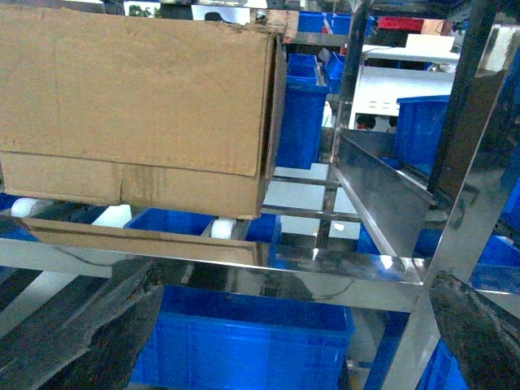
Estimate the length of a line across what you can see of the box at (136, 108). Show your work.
True size ≈ 19.3 cm
Endpoints: (128, 204), (145, 18)
Size in the image = √((145 - 128)² + (204 - 18)²) = 187 px
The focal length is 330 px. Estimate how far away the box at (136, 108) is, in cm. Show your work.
Depth = focal length × true size / size in the image = 330 × 19.3 / 187 = 34.1 cm
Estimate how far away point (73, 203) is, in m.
0.419
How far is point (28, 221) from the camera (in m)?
0.348
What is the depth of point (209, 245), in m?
0.332
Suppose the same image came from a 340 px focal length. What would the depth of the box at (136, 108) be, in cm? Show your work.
Depth = focal length × true size / size in the image = 340 × 19.3 / 187 = 35.1 cm
